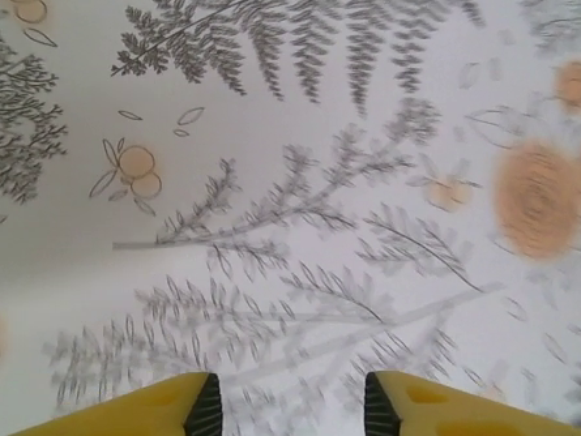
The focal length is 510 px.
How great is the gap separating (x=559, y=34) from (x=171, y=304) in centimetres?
19.1

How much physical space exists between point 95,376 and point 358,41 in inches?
5.43

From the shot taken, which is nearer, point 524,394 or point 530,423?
point 530,423

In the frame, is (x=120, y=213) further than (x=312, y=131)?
No

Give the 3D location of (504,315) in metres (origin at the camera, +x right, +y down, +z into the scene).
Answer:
(0.080, 0.036, 0.192)

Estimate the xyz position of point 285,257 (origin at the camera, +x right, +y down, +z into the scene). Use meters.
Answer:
(-0.002, 0.013, 0.164)

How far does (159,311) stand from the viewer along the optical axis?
150 mm

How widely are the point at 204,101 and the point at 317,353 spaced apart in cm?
8.8

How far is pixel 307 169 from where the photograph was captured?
169mm

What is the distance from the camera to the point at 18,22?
0.465 feet

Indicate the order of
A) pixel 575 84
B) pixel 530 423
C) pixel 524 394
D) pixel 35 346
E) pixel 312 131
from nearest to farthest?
1. pixel 530 423
2. pixel 35 346
3. pixel 312 131
4. pixel 524 394
5. pixel 575 84

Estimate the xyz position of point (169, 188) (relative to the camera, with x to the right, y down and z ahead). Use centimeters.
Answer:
(-3.7, -0.9, 15.3)

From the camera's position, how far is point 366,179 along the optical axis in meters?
0.176

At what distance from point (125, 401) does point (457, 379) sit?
13.8 cm

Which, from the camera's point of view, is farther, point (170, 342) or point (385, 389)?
point (170, 342)

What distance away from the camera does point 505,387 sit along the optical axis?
0.622 ft

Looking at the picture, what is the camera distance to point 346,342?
0.169 m

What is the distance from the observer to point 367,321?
0.565 feet

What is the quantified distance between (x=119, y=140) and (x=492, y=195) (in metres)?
0.136

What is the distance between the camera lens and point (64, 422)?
71 millimetres

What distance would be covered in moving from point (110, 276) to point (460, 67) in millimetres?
147

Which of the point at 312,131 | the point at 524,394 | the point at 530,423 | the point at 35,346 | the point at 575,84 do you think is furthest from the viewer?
the point at 575,84

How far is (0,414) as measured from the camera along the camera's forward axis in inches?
5.27
